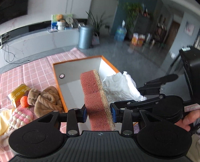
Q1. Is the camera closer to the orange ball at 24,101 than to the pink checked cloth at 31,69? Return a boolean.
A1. true

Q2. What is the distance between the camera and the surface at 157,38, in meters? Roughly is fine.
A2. 3.71

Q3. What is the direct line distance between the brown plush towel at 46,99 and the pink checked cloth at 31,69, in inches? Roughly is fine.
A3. 11

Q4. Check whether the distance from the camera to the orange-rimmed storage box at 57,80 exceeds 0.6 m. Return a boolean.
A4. false

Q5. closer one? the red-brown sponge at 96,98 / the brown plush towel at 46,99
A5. red-brown sponge

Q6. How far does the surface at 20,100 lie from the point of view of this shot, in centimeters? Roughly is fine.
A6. 24

